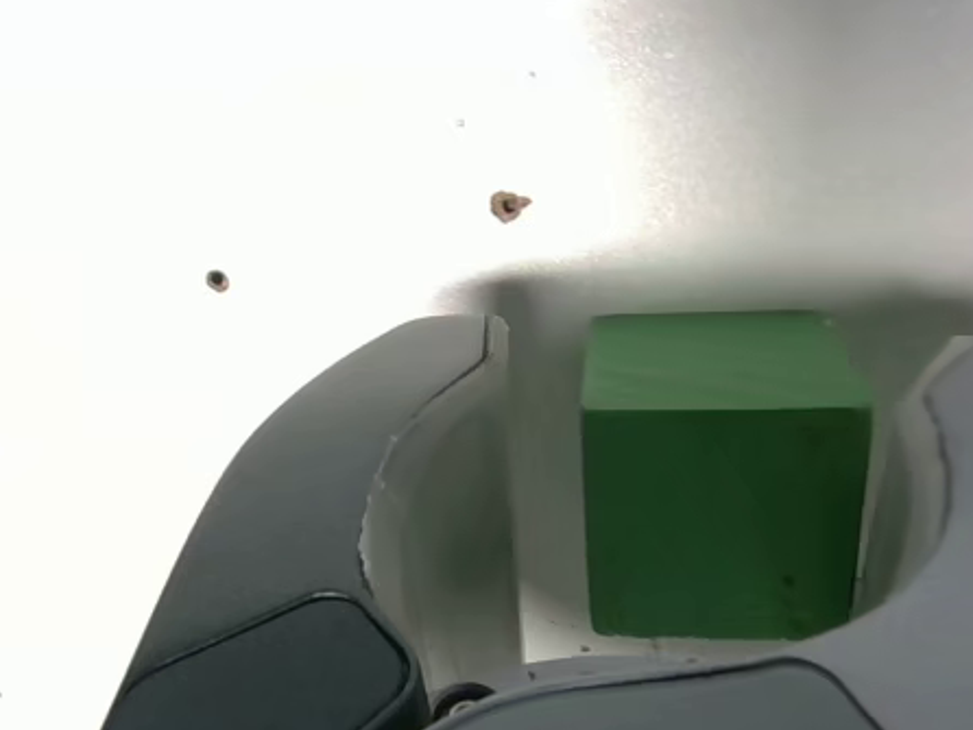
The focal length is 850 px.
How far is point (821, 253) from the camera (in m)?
0.146
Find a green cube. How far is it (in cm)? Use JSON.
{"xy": [727, 419], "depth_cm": 11.7}
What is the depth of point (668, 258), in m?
0.150
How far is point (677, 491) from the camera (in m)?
0.123
